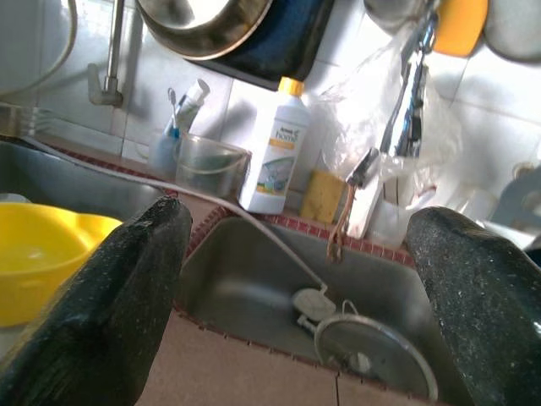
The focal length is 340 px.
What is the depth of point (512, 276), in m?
0.063
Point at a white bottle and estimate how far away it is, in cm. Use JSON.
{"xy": [281, 127], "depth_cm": 55.0}
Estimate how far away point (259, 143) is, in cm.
57.0
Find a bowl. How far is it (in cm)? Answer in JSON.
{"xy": [211, 167], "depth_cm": 55.5}
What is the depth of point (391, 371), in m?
0.502
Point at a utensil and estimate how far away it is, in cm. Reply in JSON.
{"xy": [199, 30], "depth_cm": 54.3}
